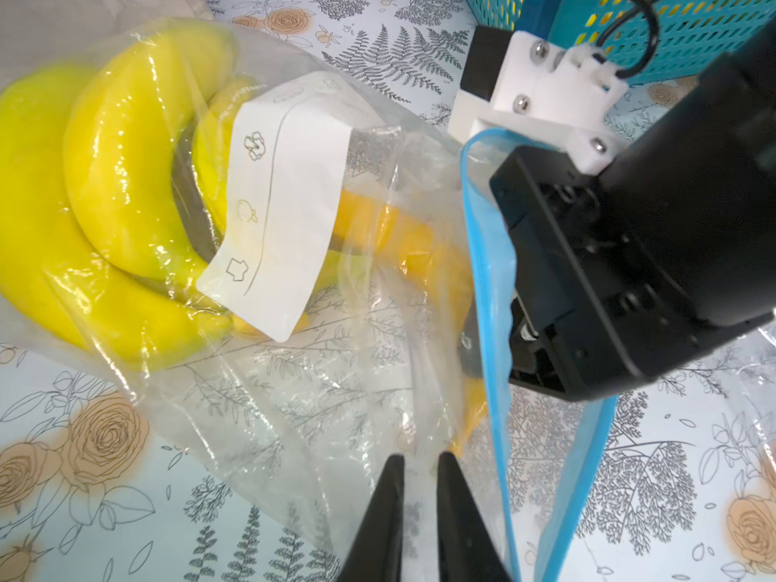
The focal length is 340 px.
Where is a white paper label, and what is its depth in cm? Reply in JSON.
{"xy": [282, 205], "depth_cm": 14.5}
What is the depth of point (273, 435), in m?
0.178
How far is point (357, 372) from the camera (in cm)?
19.2
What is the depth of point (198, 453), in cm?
17.3
